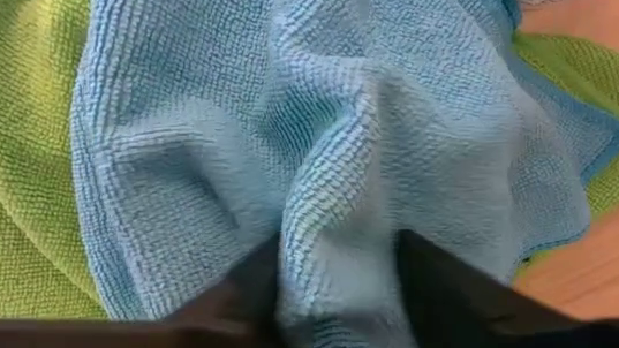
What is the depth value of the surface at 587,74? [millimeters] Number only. 151
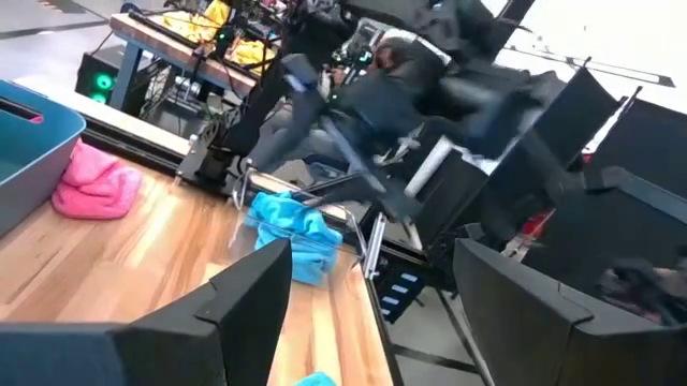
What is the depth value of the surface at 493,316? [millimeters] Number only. 84
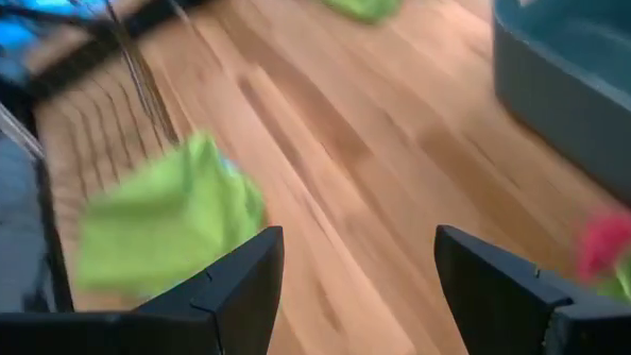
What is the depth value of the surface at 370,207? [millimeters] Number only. 375
